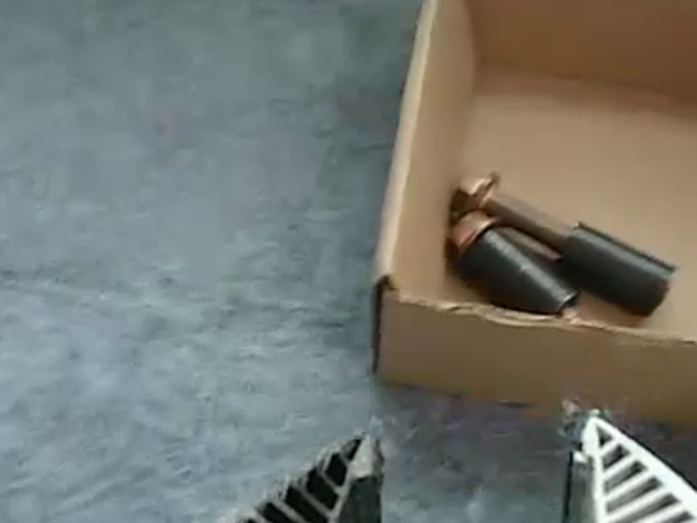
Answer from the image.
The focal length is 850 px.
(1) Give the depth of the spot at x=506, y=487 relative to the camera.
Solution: Approximately 23.2 cm.
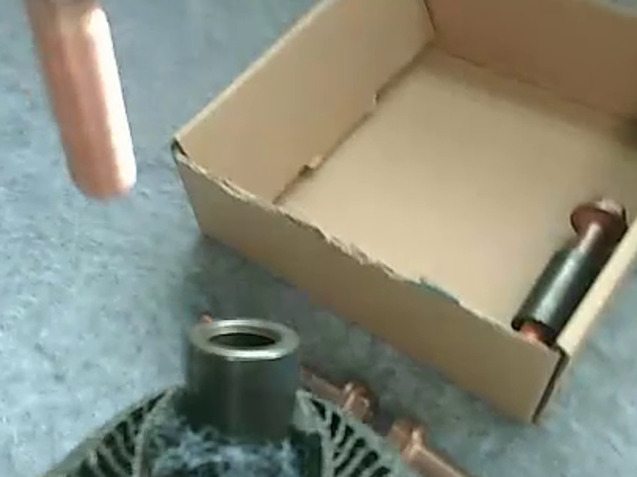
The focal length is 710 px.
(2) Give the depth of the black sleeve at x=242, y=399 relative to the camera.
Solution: Approximately 10.5 cm.
